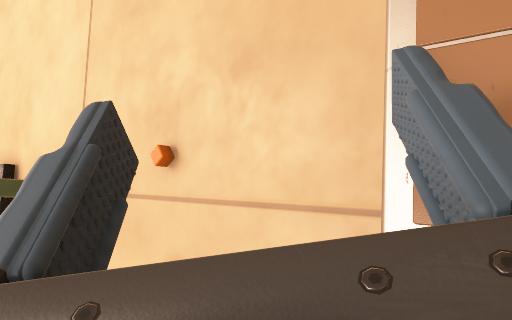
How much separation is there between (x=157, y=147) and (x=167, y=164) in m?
0.027

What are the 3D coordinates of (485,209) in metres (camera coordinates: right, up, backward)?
(0.043, -0.009, -0.081)

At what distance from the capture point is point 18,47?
0.993 m

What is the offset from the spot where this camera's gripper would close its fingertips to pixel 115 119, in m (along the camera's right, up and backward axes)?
(-0.048, -0.004, 0.004)

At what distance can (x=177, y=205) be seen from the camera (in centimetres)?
55.8

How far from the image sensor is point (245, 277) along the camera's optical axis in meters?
0.065

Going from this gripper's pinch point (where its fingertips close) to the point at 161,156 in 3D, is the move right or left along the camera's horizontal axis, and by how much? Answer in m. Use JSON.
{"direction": "left", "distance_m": 0.121}

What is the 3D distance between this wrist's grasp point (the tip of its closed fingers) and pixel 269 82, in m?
0.326

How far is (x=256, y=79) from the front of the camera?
0.485 meters

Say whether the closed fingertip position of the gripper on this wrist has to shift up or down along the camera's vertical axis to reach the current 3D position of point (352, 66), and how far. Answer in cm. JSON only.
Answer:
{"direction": "up", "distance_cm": 7.0}

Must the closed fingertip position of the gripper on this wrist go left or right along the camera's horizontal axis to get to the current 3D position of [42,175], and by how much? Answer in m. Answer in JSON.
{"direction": "left", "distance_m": 0.057}

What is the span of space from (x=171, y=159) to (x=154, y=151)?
0.024 meters

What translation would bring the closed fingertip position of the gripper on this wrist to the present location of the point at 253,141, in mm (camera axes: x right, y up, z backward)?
(-2, 3, -327)

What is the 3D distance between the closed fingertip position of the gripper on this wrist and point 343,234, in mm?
270

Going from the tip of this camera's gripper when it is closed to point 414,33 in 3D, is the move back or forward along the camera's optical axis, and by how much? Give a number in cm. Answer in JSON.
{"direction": "forward", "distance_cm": 7.0}

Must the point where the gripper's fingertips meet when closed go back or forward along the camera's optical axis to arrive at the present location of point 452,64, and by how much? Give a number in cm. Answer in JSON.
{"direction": "forward", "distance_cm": 5.4}

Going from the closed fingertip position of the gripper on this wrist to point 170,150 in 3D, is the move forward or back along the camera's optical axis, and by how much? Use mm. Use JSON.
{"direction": "forward", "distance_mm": 418}

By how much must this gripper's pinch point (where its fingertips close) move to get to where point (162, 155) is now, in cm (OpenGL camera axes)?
(-12.0, -1.2, -40.2)

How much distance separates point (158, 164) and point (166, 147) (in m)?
0.025

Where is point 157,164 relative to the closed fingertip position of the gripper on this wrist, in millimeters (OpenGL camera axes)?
(-128, -24, -409)
